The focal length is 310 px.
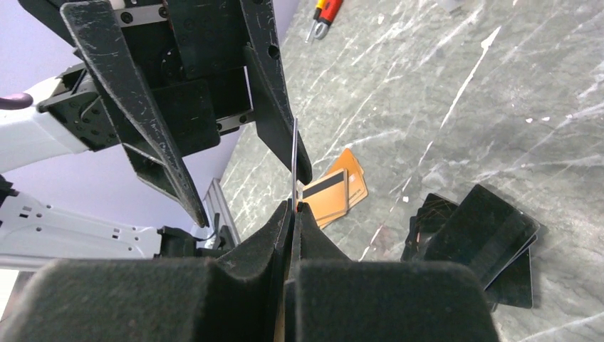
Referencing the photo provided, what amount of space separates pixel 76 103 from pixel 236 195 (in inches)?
16.77

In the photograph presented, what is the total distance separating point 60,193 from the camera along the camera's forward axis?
66.7 cm

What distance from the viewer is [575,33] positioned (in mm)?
224

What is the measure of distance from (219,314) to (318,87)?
0.49 metres

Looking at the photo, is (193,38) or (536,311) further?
(536,311)

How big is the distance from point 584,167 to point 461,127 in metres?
0.10

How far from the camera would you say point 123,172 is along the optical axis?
2.327 feet

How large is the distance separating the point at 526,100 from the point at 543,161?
5.3 cm

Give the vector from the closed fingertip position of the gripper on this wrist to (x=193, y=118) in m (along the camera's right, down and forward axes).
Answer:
(-0.069, -0.052, 0.053)

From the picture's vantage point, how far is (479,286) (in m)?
0.03

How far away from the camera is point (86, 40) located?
0.14m

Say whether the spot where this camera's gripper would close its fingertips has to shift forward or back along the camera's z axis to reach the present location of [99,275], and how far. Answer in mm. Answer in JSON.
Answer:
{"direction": "back", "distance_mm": 117}

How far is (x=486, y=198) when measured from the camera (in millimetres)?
234

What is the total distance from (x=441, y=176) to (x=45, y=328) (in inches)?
11.47

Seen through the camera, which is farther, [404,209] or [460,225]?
[404,209]

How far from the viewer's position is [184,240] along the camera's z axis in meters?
0.52

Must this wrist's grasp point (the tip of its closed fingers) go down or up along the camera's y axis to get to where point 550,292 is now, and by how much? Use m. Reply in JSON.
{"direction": "down", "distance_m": 0.060}

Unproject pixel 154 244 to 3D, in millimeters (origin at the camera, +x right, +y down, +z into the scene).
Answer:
(-241, 117, 483)

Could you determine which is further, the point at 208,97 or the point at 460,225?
the point at 460,225

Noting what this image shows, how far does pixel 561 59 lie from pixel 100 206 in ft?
2.80

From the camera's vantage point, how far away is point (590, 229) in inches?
7.41

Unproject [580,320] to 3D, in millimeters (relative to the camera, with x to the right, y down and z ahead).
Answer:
(161, 89, 181)

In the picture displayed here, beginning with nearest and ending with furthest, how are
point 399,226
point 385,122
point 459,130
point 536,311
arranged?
point 536,311 < point 459,130 < point 399,226 < point 385,122

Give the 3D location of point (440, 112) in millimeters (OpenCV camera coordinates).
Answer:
(130, -55, 300)

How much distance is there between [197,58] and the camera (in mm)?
185

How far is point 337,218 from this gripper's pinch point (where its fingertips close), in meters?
0.24

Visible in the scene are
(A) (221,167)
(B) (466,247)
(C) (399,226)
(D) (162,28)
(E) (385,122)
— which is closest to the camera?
(D) (162,28)
